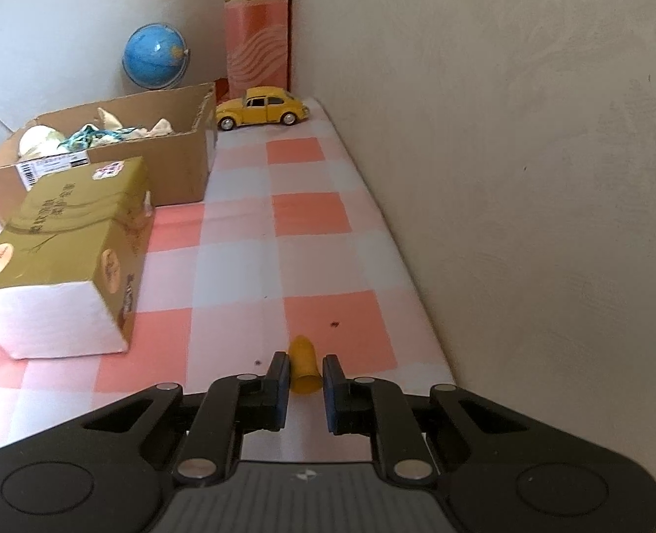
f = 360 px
<question>What depth does the camera see the spot at column 2, row 250 at?</question>
<answer>14.9 cm</answer>
<question>What is the depth value of the spot at column 376, row 292?</question>
<answer>22.4 cm</answer>
<question>Quick one: depth of the spot at column 286, row 326?</question>
<answer>20.1 cm</answer>
<question>what depth is the spot at column 560, row 213 at</question>
<answer>11.1 cm</answer>
<question>How far does the camera sit from the spot at column 609, row 289?</question>
<answer>9.0 cm</answer>
<question>For this image, determine the depth of the spot at column 409, row 340.</question>
<answer>19.9 cm</answer>
